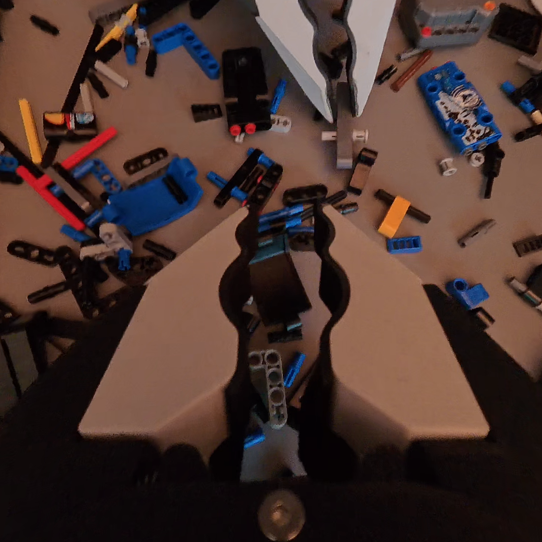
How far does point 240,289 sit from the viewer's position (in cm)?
10.5

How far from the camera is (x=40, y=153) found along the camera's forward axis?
201mm

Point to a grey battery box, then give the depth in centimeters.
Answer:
[445,12], 21.5 centimeters

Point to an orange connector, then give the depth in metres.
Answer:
(394, 215), 0.197 metres

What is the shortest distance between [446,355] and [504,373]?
10 millimetres

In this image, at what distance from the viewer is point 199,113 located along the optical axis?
209 millimetres

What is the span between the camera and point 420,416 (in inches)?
2.60

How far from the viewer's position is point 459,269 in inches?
7.85

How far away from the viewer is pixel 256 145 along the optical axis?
212 mm

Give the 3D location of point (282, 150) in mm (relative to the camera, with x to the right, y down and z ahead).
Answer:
(8, -68, 212)

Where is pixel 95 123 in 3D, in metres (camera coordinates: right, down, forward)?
(-0.091, -0.078, 0.203)

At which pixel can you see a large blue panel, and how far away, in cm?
(153, 197), 19.7 cm

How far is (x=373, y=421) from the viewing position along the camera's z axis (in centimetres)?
6.8

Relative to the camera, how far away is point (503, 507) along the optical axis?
5.5 centimetres

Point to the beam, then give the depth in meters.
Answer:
(344,145), 0.200 meters

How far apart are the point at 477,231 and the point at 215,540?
19.8 centimetres
